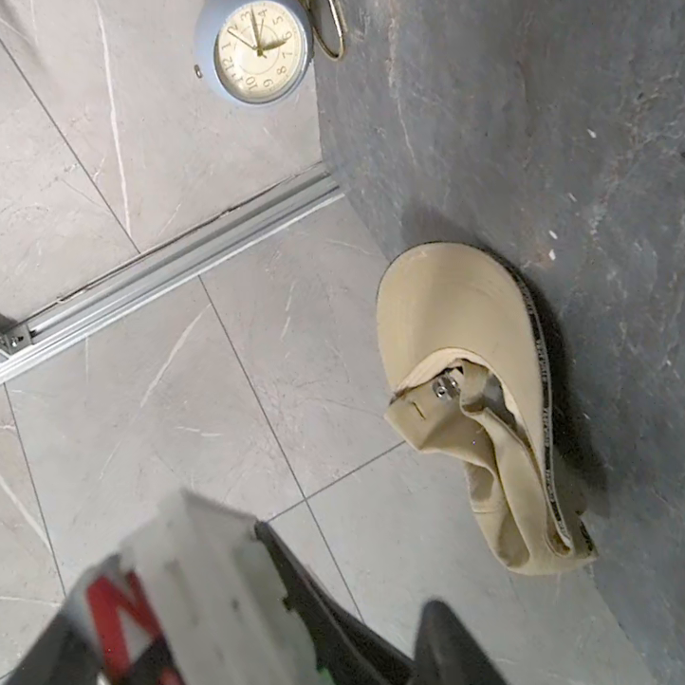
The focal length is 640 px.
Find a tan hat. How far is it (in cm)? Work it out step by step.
Position in the image: (456, 312)
Edge pixels: (432, 244), (510, 568)
Span in the image = √((510 - 432)² + (568 - 244)²) = 333 px
Physical span ≈ 22.7 cm
Depth = focal length · physical span / span in the image = 640 · 22.7 / 333 = 43.6 cm
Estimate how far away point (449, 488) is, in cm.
61.8
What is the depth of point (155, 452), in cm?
67.5
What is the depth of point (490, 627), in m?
0.568
